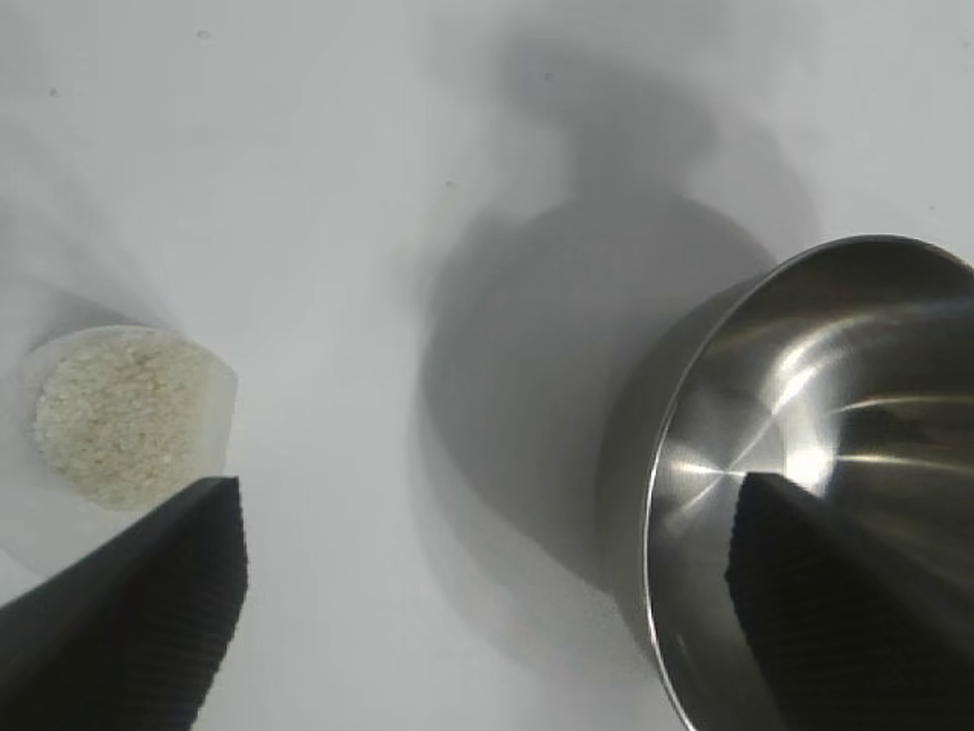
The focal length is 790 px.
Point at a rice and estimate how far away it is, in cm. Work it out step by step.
Position in the image: (124, 414)
Endpoints: (108, 507), (129, 330)
Span in pixels = √((129 − 108)² + (507 − 330)²) = 178 px
Real span ≈ 6.3 cm
Depth = focal length × real span ÷ span in pixels = 790 × 6.3 ÷ 178 = 28.0 cm
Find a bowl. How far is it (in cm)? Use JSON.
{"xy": [822, 456], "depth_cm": 37.8}
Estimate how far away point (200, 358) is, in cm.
28.9
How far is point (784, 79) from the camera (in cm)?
39.1
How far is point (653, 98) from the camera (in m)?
0.36
